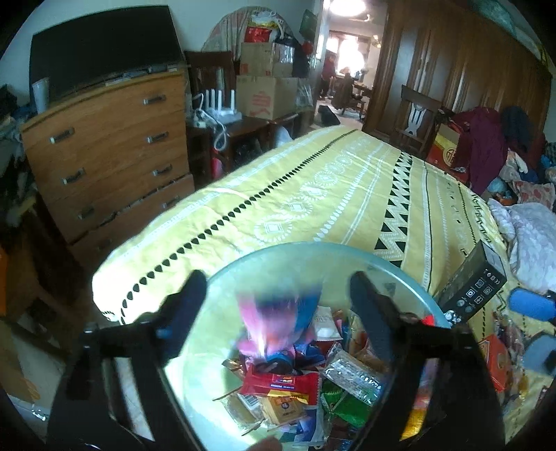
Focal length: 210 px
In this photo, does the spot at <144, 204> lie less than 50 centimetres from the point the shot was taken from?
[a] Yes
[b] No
[b] No
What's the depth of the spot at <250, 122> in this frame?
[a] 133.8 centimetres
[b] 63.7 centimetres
[a] 133.8 centimetres
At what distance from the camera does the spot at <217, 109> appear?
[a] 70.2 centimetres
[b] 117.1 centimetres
[b] 117.1 centimetres
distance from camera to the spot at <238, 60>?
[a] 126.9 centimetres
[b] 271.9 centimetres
[a] 126.9 centimetres
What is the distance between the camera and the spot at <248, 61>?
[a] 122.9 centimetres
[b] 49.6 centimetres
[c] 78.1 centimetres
[a] 122.9 centimetres
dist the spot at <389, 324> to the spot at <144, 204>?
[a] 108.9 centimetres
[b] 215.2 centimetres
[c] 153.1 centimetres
[a] 108.9 centimetres
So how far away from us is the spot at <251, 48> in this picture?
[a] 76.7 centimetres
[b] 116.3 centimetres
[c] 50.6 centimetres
[b] 116.3 centimetres
